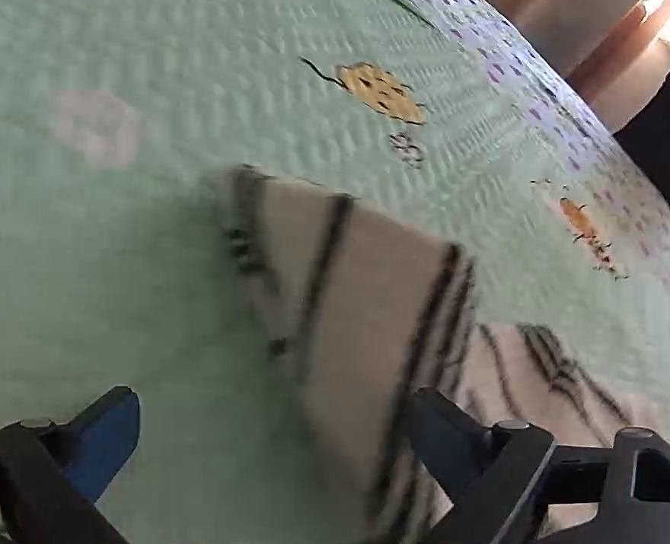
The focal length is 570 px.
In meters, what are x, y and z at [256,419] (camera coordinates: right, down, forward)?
(-0.027, 0.051, 0.192)

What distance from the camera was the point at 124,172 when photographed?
22.0 cm

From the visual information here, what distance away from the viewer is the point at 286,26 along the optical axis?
0.416 m

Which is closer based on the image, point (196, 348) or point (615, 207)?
point (196, 348)

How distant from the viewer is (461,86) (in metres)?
0.633

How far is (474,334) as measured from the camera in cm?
30.8

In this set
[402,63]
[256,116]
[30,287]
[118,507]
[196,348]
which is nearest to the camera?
[118,507]

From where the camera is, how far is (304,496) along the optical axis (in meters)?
0.184

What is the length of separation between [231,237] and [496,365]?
16.3cm

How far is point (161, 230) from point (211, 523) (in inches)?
4.47

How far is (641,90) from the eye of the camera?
1.958 meters

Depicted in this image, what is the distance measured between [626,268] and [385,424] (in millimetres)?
572

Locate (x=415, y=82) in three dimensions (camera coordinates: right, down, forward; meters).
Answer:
(0.080, -0.183, 0.529)

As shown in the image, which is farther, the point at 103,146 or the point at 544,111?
the point at 544,111

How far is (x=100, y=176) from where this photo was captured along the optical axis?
0.694 feet

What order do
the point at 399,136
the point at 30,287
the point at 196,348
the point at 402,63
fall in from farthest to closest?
the point at 402,63
the point at 399,136
the point at 196,348
the point at 30,287

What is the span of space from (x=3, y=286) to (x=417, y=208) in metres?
0.264

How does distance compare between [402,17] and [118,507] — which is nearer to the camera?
[118,507]

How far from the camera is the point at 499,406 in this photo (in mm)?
282

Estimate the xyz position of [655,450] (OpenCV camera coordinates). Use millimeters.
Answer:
(55, 30, 82)

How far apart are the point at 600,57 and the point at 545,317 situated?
199.5 centimetres

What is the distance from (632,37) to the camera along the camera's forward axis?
1.874 m

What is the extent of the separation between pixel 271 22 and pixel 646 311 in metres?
0.519
